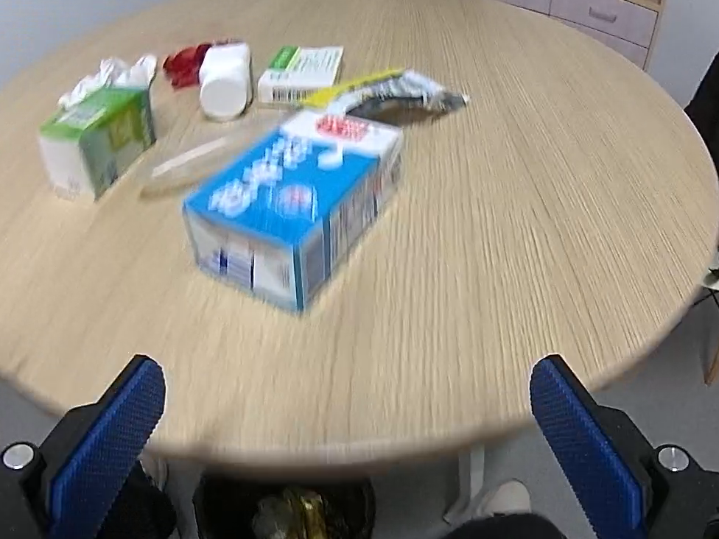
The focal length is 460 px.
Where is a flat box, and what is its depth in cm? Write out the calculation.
Location: (302, 70)
Edge pixels: (261, 74), (339, 74)
Size in the image = 339 - 261 = 78 px
Actual size ≈ 6.4 cm
Distance = focal length · actual size / size in the image = 460 · 6.4 / 78 = 37.7 cm
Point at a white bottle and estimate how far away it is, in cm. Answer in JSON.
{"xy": [222, 85], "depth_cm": 32.0}
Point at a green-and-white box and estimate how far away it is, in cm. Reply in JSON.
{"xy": [98, 140], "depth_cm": 25.1}
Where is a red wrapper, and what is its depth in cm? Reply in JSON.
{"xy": [181, 60], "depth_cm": 39.9}
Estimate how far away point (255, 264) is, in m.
0.195
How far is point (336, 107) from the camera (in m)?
0.286
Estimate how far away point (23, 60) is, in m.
0.772
